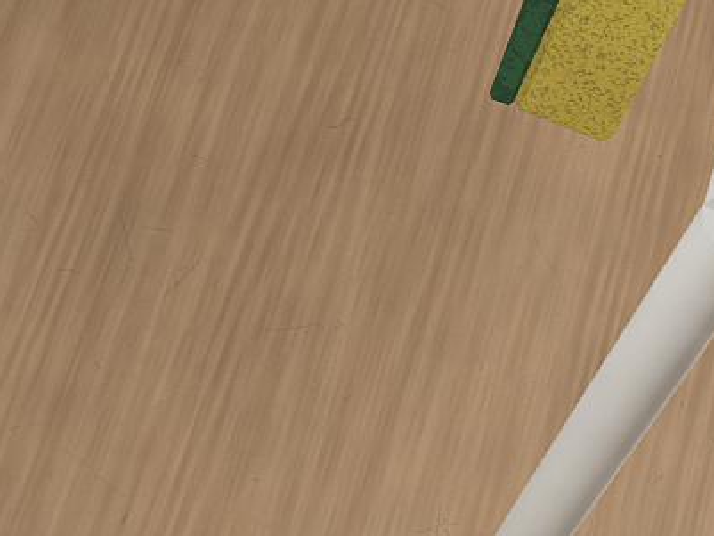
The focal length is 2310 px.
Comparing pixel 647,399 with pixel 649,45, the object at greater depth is pixel 649,45.
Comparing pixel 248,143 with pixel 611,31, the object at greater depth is pixel 248,143.
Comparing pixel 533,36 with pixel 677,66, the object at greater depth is pixel 677,66.
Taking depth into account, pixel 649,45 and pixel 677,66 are 29 cm apart.
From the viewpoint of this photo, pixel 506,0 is 80 cm away.
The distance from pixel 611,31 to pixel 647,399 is 18 cm.
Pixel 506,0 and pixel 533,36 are 28 cm apart.
